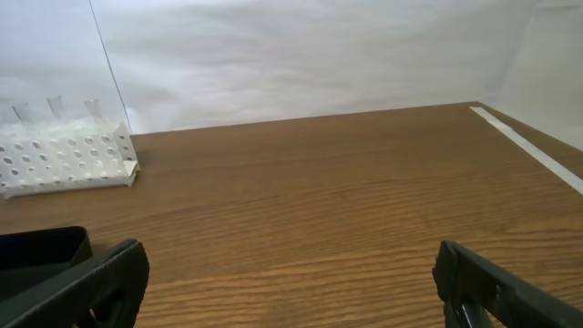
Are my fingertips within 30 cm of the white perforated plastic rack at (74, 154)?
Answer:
Nope.
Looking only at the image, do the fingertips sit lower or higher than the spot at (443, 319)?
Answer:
Higher.
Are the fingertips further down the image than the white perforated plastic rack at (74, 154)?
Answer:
Yep.
